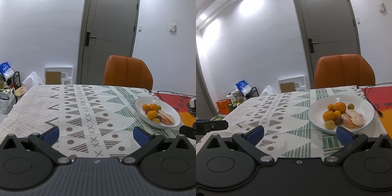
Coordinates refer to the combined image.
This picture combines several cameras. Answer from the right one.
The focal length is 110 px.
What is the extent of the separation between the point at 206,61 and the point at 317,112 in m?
3.007

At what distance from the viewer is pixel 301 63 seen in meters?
1.740

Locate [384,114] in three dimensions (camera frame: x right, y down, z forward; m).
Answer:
(0.304, 0.055, 0.290)

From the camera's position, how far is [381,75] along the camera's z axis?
97.9 centimetres

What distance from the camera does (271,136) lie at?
332 mm

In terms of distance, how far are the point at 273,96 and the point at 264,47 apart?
142.4 centimetres

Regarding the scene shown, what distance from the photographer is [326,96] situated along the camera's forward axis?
494 millimetres

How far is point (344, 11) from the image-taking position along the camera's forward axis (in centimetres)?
123.3

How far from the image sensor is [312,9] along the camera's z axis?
132.4 centimetres

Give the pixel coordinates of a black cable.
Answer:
[379,113]

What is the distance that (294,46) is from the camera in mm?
1645

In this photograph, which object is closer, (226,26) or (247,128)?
(247,128)

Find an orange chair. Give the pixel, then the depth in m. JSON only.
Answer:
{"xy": [344, 71], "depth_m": 0.791}

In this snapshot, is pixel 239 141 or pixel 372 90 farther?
pixel 372 90

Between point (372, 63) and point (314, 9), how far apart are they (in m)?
1.166

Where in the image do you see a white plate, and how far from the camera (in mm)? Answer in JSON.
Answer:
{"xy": [364, 105], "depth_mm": 316}

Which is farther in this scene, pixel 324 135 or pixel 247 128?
pixel 247 128

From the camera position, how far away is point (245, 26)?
1.617 meters

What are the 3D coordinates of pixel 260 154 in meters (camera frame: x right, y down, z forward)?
(-0.021, 0.034, 0.060)

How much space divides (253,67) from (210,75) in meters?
1.388
